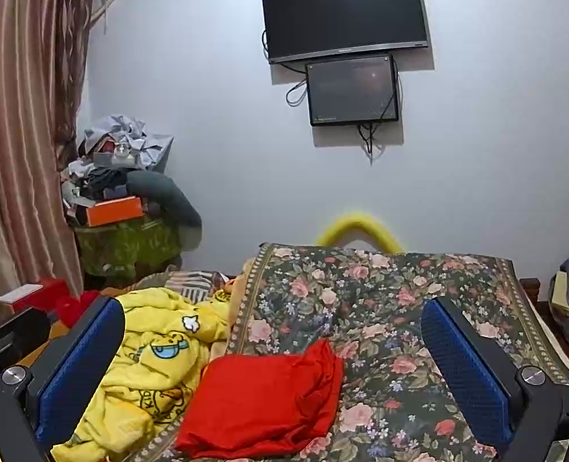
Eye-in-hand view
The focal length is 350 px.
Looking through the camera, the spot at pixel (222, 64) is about 161 centimeters away.
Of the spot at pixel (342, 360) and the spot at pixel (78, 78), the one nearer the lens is the spot at pixel (342, 360).
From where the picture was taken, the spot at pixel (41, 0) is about 140 centimeters away.
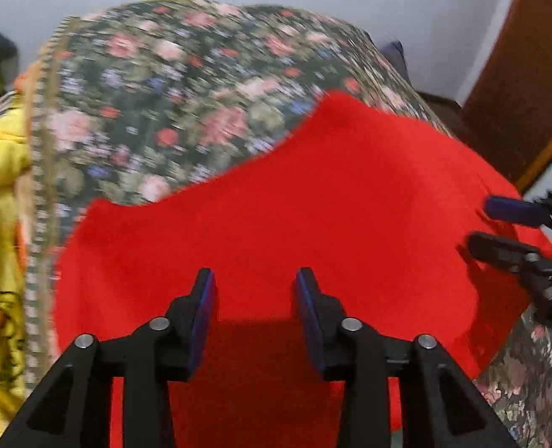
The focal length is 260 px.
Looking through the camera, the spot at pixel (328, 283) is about 14 centimeters away.
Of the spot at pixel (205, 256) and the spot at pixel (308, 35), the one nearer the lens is the spot at pixel (205, 256).
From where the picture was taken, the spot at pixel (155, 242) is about 17 centimeters away.
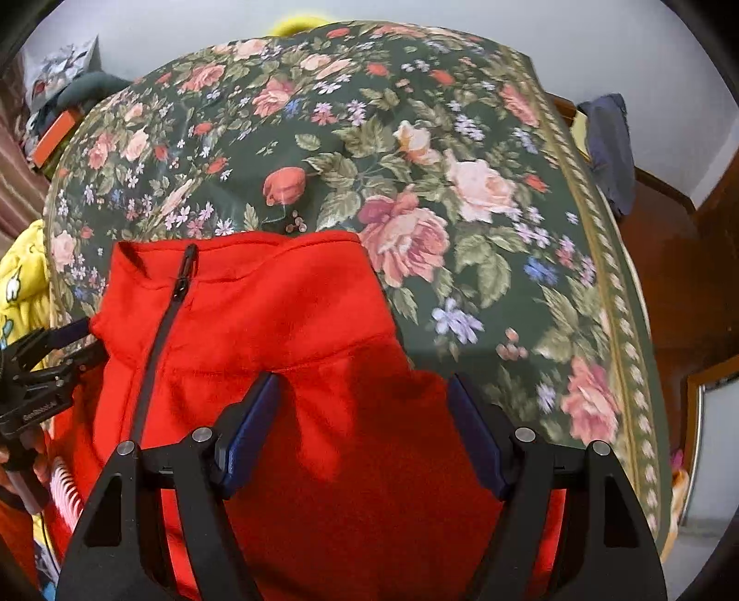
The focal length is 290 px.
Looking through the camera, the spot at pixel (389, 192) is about 16 centimeters away.
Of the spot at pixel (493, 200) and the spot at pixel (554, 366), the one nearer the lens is the spot at pixel (554, 366).
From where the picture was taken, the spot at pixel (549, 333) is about 14 centimeters away.
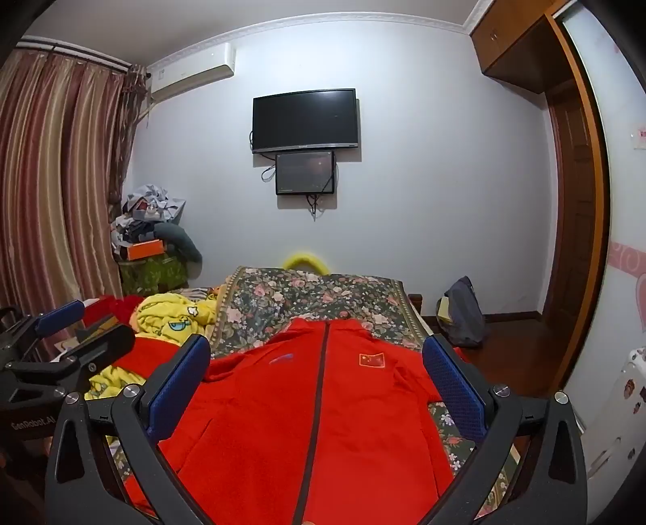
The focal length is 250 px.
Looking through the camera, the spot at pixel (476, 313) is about 139 centimeters away.
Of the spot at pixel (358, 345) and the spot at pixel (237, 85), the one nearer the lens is the spot at pixel (358, 345).
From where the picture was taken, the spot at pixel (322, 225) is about 167 centimeters away.
